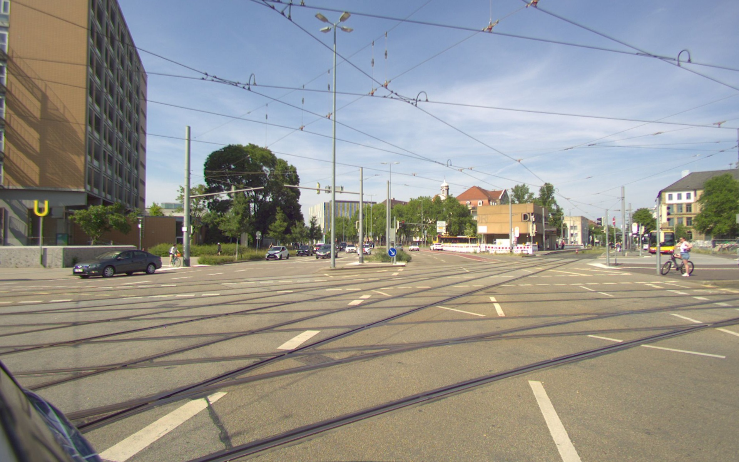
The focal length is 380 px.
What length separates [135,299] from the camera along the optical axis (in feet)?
33.9

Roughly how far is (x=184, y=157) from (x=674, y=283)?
103 ft

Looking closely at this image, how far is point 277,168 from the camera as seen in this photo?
232 ft

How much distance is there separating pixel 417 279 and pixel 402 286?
9.11ft

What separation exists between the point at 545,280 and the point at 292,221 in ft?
206

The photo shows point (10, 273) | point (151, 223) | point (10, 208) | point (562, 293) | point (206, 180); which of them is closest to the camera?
point (562, 293)

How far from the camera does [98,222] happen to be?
1756 inches

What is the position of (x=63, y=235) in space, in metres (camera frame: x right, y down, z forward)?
(-33.17, 0.62, 42.39)

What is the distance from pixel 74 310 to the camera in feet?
28.8

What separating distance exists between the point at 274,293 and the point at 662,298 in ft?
35.0

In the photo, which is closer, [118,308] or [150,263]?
[118,308]

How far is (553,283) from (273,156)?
2819 inches

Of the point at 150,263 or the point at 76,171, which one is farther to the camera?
the point at 76,171

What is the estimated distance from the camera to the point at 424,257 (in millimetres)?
41528

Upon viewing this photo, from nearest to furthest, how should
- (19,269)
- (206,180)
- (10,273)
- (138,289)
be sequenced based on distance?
(138,289), (10,273), (19,269), (206,180)

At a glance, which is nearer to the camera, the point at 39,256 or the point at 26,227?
the point at 39,256

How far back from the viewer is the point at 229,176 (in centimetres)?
7181

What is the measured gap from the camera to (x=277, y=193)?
68255 mm

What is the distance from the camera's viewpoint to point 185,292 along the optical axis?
12148mm

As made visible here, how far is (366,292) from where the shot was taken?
453 inches

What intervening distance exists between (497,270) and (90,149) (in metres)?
51.8

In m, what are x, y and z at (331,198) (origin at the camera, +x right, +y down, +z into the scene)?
(-1.87, -1.75, 22.40)

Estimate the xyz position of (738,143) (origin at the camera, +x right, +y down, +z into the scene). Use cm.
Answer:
(2082, -469, 2135)
